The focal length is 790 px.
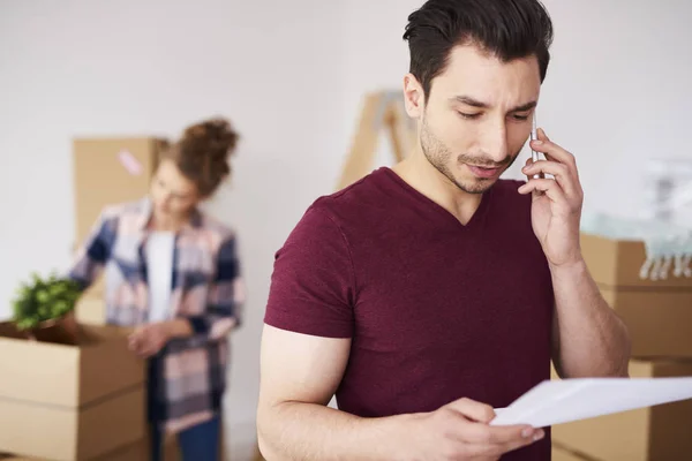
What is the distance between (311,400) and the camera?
42.8 inches

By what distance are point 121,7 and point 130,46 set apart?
0.57 feet

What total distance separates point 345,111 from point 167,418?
207 centimetres

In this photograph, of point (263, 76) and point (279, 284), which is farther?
point (263, 76)

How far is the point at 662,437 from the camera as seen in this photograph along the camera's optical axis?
1.92m

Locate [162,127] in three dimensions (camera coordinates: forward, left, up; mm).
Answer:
(3664, 850, 477)

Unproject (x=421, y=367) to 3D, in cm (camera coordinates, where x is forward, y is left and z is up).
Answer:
(114, -11, -20)

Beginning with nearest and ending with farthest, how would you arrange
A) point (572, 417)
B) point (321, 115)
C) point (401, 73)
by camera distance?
point (572, 417)
point (401, 73)
point (321, 115)

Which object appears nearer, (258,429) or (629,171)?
(258,429)

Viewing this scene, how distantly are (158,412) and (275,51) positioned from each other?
2037 mm

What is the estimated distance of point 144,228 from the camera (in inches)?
98.5

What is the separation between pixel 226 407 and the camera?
3.90 metres

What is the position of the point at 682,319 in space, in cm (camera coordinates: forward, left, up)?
(199, -84, -22)

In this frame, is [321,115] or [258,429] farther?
[321,115]

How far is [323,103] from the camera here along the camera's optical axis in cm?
402

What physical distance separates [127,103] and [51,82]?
33 centimetres

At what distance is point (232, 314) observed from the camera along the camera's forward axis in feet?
8.59

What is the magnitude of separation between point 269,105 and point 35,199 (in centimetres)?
117

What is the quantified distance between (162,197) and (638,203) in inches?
58.5

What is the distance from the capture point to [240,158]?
12.5 ft

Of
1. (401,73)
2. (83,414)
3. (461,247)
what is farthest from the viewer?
(401,73)

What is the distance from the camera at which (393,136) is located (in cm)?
271

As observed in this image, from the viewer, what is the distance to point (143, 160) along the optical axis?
9.84 ft
